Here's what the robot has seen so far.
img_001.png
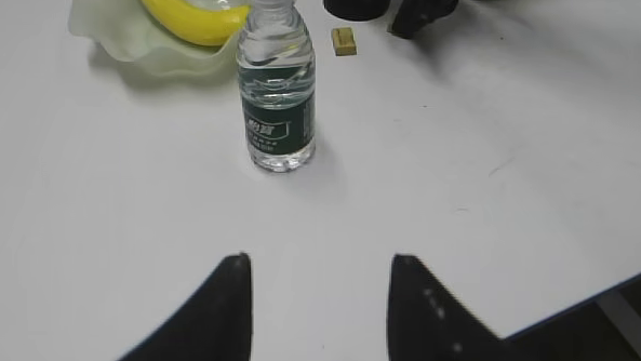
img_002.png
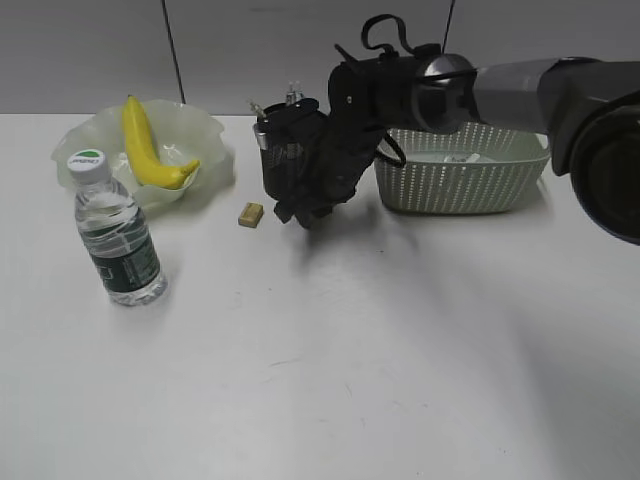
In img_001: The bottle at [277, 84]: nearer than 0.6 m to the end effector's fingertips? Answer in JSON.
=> {"estimate": true}
